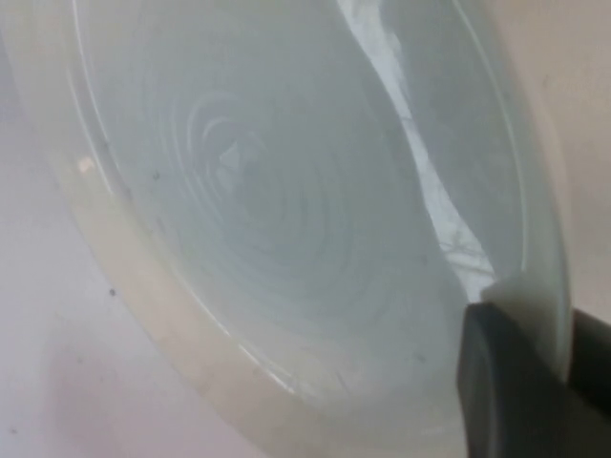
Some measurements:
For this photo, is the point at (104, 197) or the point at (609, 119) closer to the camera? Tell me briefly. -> The point at (609, 119).
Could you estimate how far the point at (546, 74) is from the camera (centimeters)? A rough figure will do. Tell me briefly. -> Somewhere near 16 cm.
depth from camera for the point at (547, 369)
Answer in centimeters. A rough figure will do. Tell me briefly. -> It's roughly 9 cm from the lens.
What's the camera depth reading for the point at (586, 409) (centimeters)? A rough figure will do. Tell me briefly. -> Its depth is about 8 cm.
